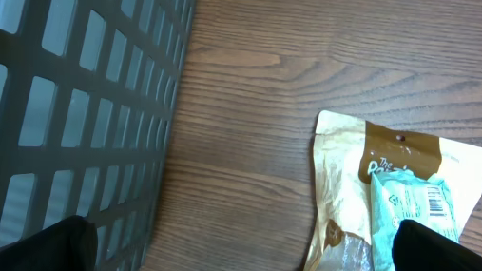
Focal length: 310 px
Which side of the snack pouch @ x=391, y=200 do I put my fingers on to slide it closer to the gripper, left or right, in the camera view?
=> right
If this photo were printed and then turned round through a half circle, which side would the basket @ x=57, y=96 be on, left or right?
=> right
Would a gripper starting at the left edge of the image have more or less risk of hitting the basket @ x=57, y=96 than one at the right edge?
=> more
